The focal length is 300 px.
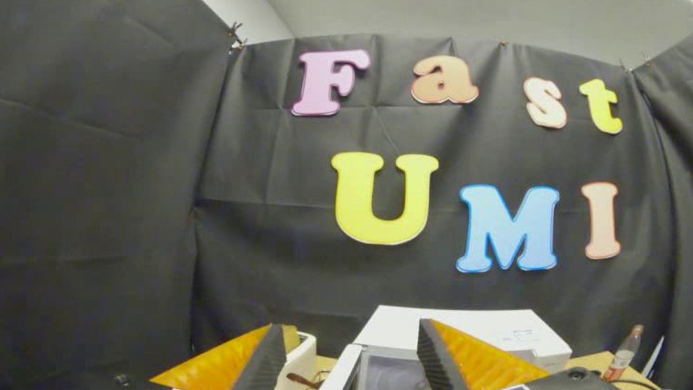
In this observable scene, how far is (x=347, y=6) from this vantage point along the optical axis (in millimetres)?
2191

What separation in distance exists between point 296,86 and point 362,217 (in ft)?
2.190

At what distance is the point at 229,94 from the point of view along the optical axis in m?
1.091

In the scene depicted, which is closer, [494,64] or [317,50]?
[494,64]

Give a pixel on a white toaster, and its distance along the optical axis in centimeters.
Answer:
(297, 362), 56.8 centimeters

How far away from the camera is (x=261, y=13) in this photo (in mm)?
2102

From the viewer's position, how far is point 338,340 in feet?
2.733

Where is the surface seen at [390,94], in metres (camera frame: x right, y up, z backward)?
(0.169, 0.434, -1.052)

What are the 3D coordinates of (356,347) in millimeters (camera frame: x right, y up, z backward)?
(17, -322, -478)

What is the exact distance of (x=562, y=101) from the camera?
0.911m

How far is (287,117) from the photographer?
1.068 m

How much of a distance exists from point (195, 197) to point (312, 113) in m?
0.565

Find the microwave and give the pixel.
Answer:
(468, 328)

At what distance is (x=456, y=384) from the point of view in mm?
80

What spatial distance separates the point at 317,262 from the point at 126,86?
2.882ft

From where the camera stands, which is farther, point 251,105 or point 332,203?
point 251,105

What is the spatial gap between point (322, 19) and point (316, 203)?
2472 mm

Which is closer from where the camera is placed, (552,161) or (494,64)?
(552,161)

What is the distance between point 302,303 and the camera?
34.46 inches
